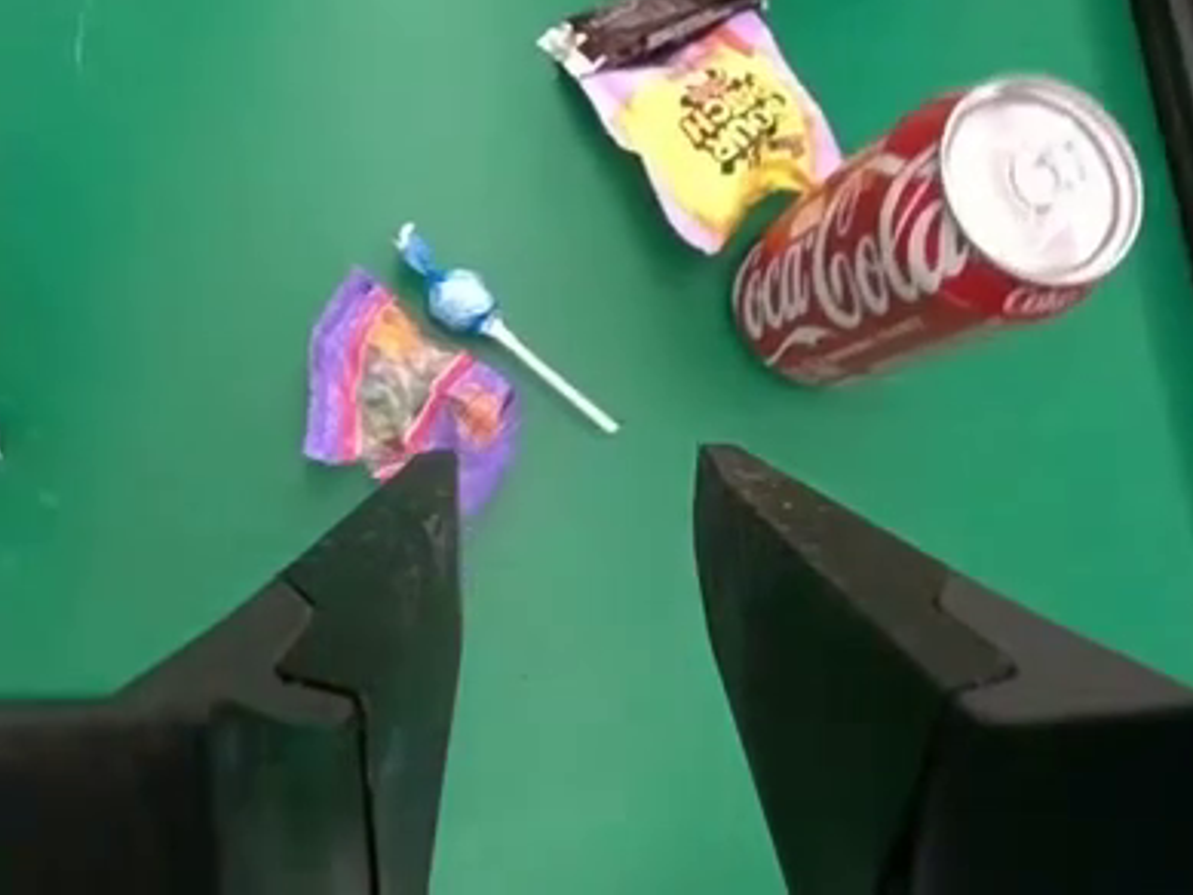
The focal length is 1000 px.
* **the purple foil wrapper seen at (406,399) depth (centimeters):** 31.9
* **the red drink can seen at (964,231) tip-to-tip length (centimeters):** 12.3
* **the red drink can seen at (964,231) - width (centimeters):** 5.7
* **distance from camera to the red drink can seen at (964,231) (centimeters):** 23.6
